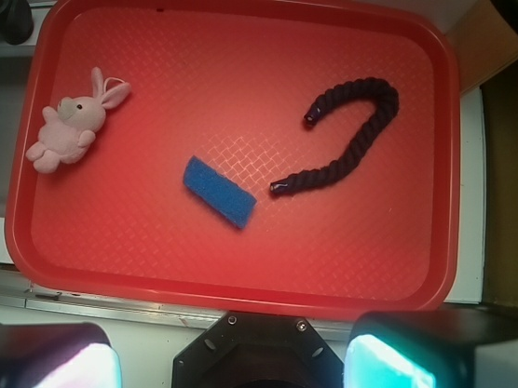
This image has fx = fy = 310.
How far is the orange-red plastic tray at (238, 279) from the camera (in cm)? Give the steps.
Physical span ≈ 42.3 cm
Edges: (17, 146), (458, 165)
Apparent span = sqrt((458 - 17)^2 + (165 - 146)^2) = 441 px
Depth = focal length * physical span / apparent span = 310 * 42.3 / 441 = 29.7 cm
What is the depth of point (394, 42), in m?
0.30
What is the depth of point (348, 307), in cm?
27.7
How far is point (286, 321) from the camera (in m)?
0.27
